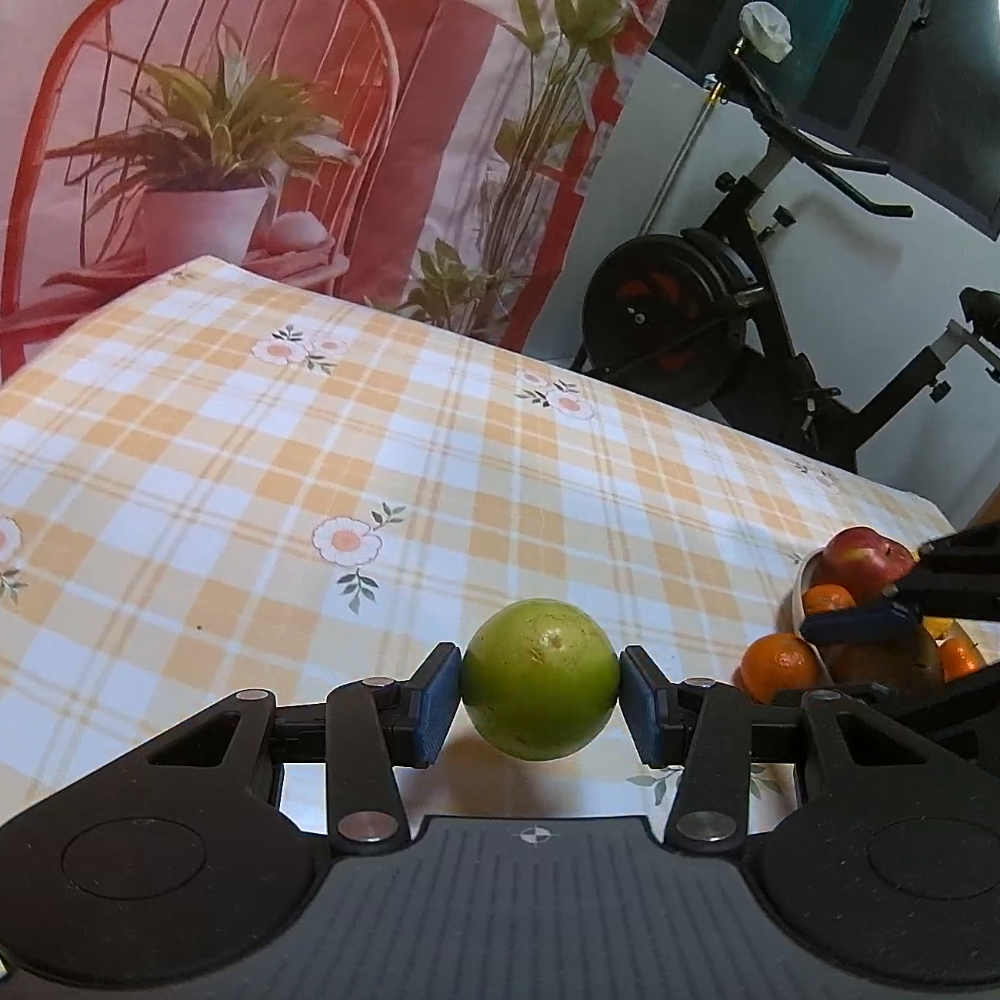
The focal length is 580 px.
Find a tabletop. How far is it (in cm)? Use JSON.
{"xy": [241, 478], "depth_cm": 24.7}
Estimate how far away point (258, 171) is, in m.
0.436
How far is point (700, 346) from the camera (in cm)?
130.5
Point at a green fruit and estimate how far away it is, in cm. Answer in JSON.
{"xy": [541, 679], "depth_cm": 13.0}
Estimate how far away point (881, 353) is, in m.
1.231
